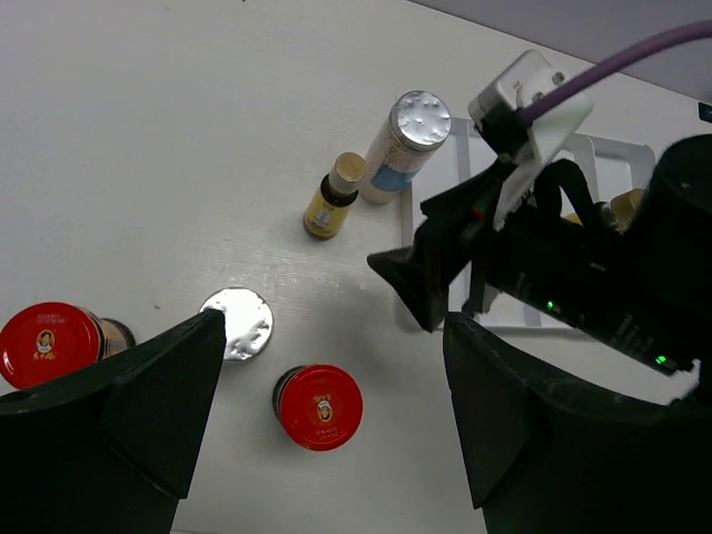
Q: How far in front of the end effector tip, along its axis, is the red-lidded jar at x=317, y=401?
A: 5.6 centimeters
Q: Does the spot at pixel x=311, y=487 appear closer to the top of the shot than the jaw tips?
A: no
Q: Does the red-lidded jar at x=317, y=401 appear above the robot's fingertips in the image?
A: no
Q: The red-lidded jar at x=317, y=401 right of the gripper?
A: no
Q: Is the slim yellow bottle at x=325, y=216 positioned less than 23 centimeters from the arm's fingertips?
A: no
